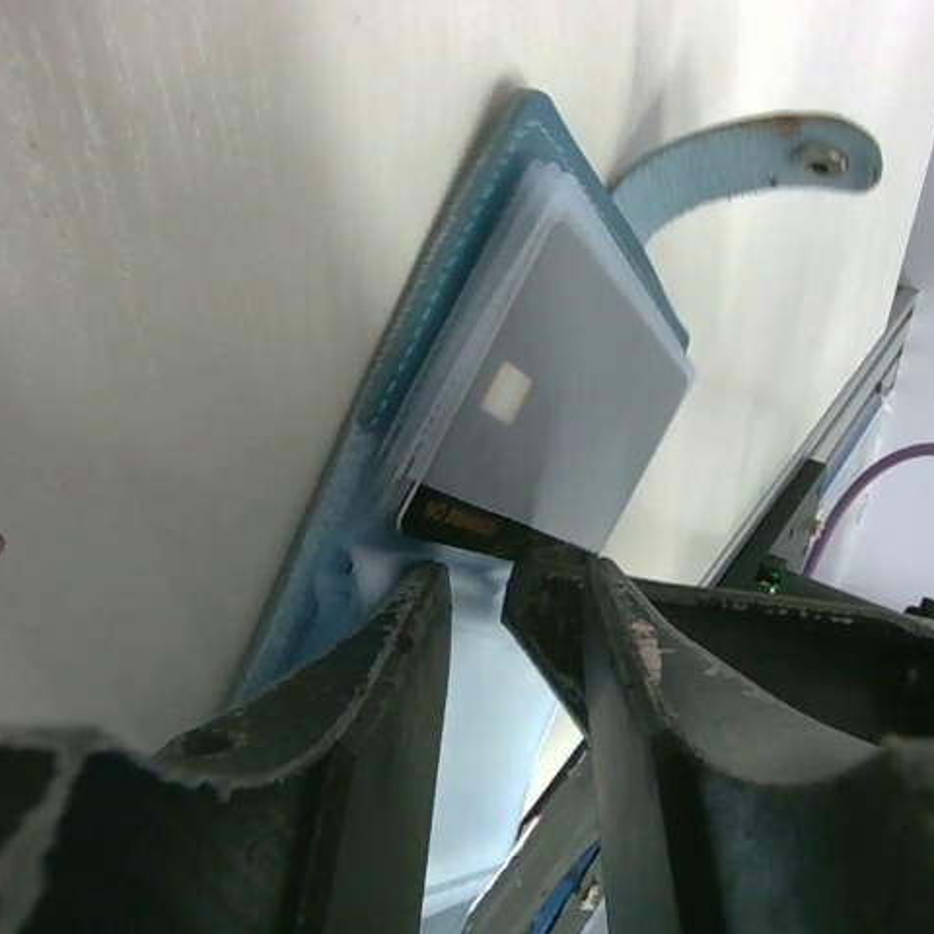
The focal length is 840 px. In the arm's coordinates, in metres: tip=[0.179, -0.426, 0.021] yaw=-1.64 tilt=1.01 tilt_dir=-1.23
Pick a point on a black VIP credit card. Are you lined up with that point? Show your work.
Black VIP credit card: at (442, 520)
Where the gripper would land if lowered vertically: (444, 546)
Error right in the picture ≈ -0.009 m
Error up in the picture ≈ 0.013 m
Picture right, in the arm's axes = (cos(yaw), sin(yaw)) = (cos(-1.64), sin(-1.64)) = (-0.069, -0.998)
Picture up, in the arm's axes = (-sin(yaw), cos(yaw)) = (0.998, -0.069)
Move = error right × picture right + error up × picture up = -0.009 × (-0.069, -0.998) + 0.013 × (0.998, -0.069) = (0.014, 0.008) m
New position = tip + move = (0.179, -0.426) + (0.014, 0.008) = (0.193, -0.418) m
Length of the move = √(0.014² + 0.008²) = 0.016 m
Lined up (within 0.02 m)? 0.016 < 0.02, so yes
